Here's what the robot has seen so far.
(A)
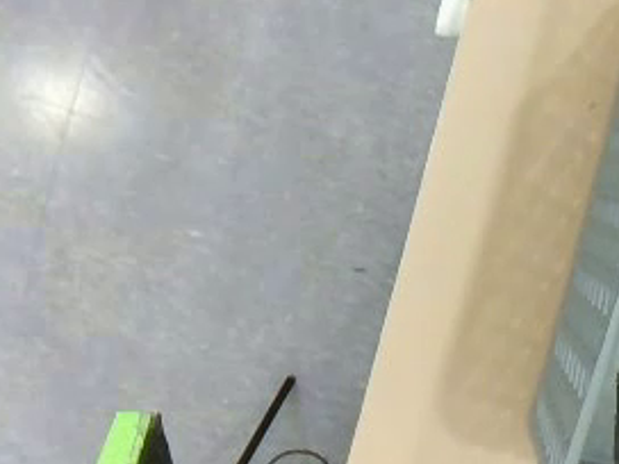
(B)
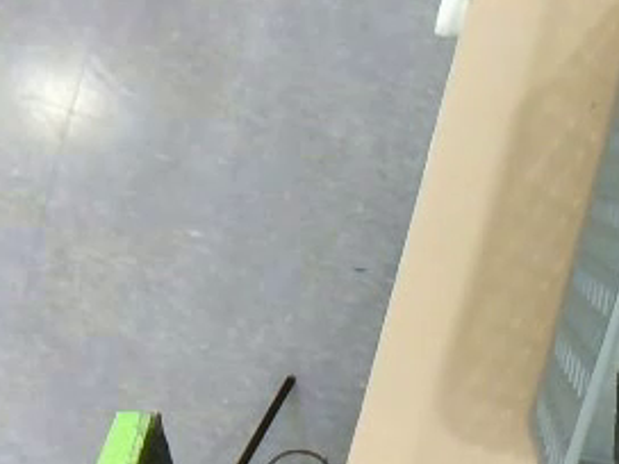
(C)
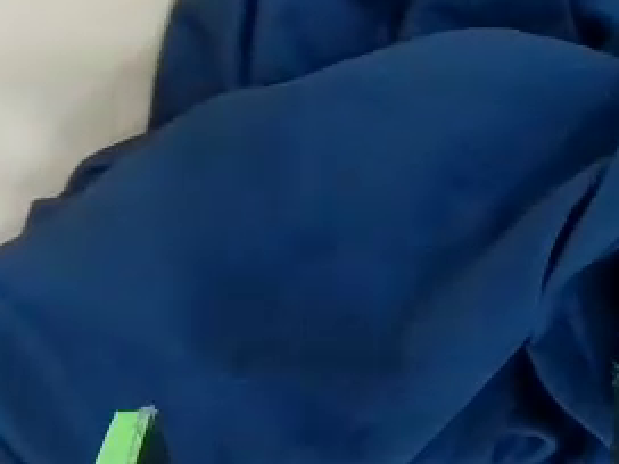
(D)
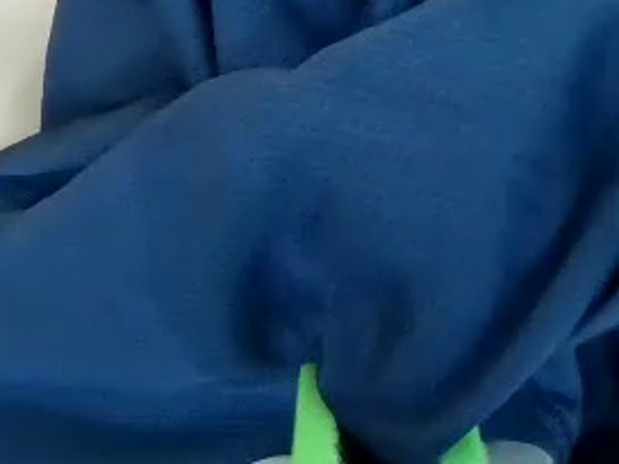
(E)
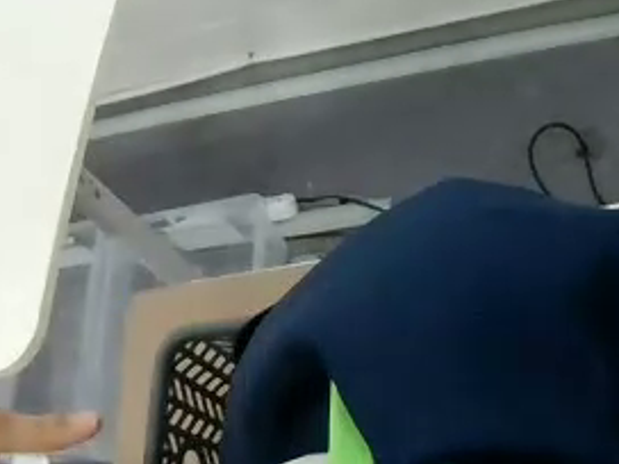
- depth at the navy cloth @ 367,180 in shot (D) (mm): 117
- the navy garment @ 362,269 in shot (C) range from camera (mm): 176
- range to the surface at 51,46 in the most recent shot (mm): 922
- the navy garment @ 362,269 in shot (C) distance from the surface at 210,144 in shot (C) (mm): 45
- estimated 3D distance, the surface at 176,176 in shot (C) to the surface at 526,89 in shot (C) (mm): 82
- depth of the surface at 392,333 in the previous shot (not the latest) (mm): 119
